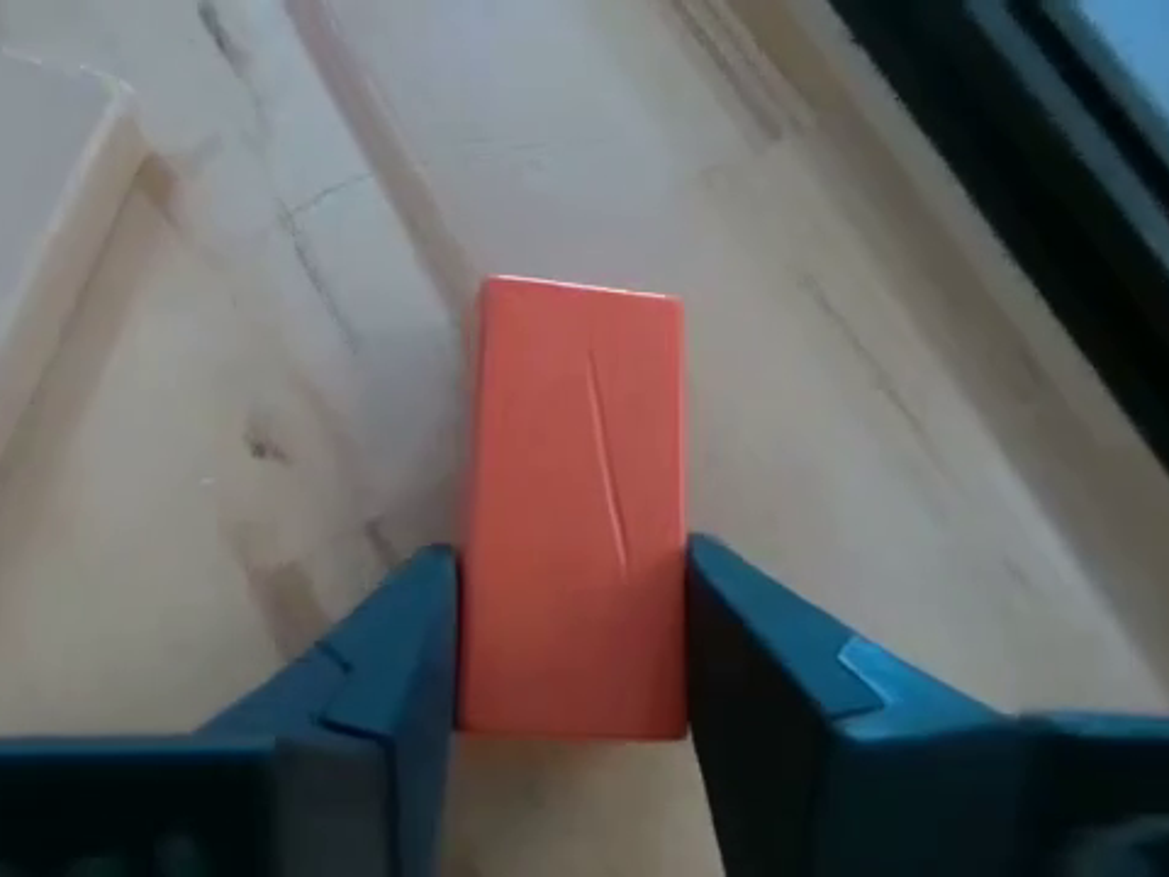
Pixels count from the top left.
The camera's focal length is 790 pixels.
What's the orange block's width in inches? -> 1.1 inches
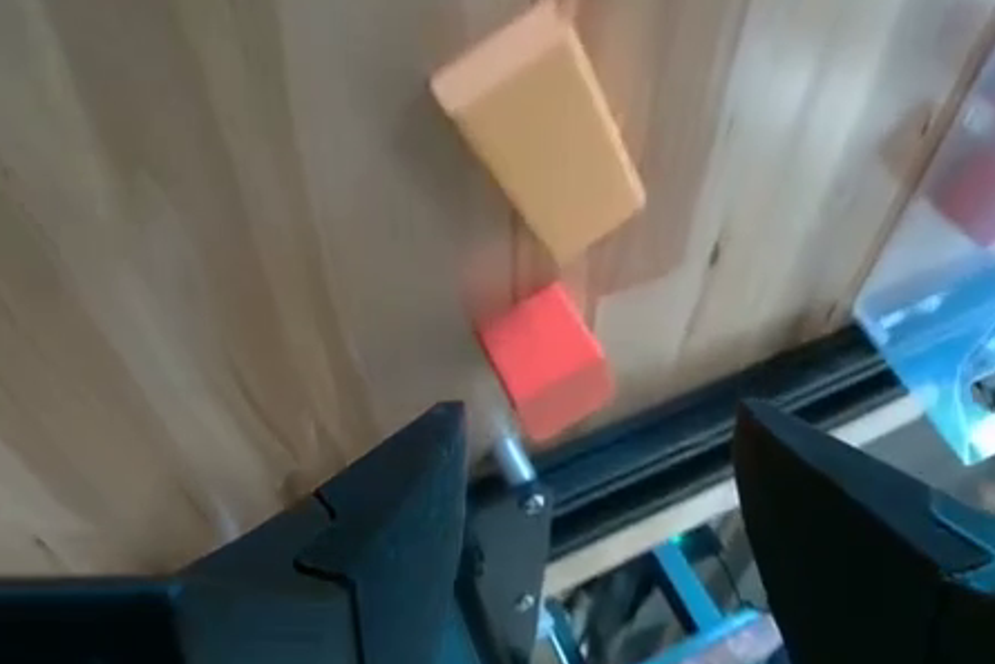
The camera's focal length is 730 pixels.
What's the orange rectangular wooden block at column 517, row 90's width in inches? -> 1.2 inches
